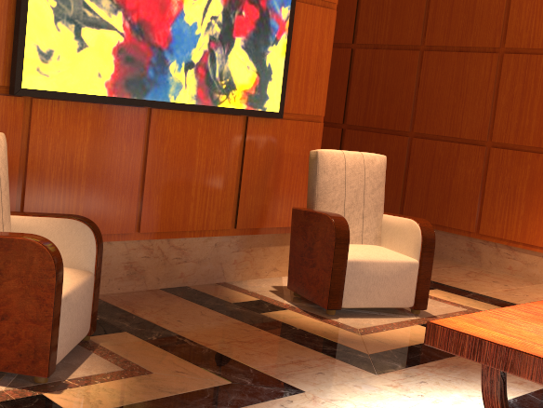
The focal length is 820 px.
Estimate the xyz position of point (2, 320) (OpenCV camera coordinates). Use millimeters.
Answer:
(-1078, 468, 3247)

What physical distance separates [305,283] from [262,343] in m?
0.98

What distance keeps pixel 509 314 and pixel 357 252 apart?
1952 mm

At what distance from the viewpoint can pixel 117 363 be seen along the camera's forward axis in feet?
12.1

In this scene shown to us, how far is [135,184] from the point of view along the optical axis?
4842 mm

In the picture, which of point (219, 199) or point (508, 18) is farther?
point (508, 18)

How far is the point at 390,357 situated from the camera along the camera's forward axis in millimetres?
4313

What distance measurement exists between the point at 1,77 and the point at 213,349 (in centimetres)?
175

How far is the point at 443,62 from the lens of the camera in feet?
24.7

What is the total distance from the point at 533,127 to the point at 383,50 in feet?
5.61

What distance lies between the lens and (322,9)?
575 cm

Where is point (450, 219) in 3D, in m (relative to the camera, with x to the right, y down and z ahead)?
(1.59, 0.13, 7.50)

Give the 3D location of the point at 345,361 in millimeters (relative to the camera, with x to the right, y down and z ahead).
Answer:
(362, 778, 4135)

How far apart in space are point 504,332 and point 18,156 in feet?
8.60

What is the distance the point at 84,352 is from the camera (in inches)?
148

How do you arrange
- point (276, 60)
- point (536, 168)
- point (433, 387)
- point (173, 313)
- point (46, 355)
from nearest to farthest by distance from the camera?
point (46, 355), point (433, 387), point (173, 313), point (276, 60), point (536, 168)

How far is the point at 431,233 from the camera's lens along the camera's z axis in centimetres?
524

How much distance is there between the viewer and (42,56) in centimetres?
420

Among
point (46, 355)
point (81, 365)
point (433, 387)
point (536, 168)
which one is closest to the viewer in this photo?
point (46, 355)

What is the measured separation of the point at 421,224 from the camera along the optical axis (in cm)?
524

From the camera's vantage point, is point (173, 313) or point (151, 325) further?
point (173, 313)

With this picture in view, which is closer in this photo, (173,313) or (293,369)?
(293,369)

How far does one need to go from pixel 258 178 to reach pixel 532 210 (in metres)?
2.64
